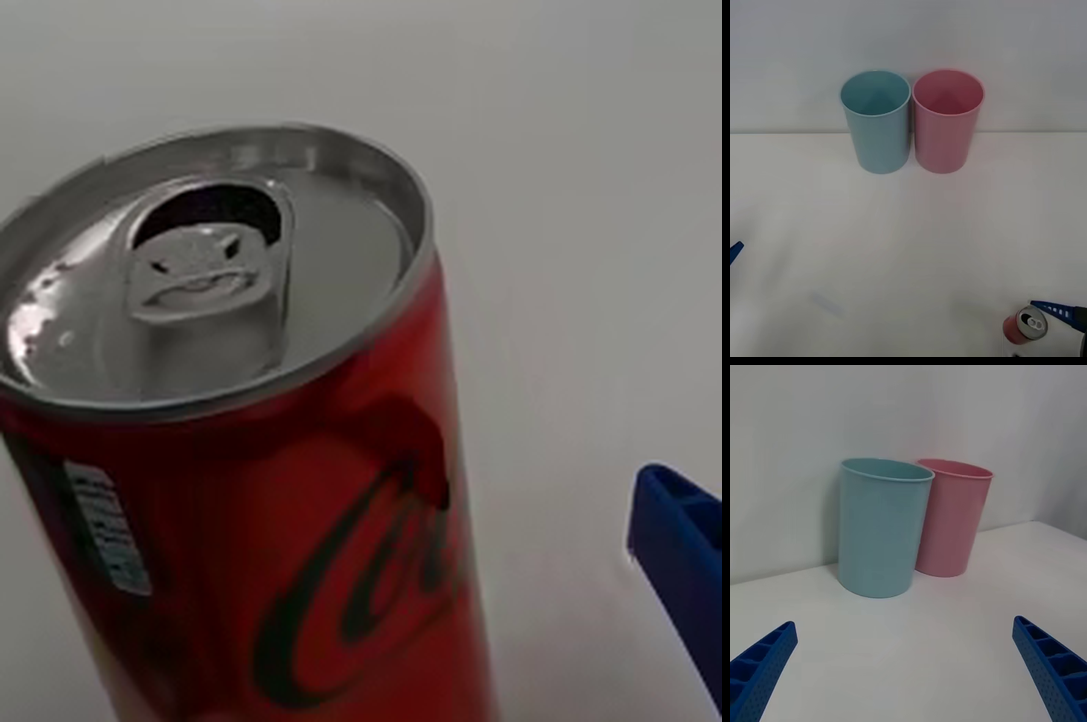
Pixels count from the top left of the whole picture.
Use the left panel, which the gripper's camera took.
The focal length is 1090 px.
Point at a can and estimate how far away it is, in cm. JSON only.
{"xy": [254, 530], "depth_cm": 10.4}
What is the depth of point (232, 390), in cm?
9.8
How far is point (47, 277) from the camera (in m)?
0.12
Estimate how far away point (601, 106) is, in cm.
33.0
